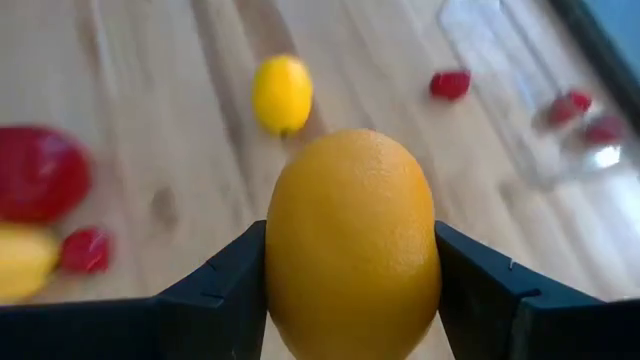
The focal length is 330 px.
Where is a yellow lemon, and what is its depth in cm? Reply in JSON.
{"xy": [27, 243], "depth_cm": 20.7}
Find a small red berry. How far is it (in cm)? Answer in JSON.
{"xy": [570, 106], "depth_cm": 31.9}
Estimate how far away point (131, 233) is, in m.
0.25
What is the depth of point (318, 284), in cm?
7.7
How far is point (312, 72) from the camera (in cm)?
31.9
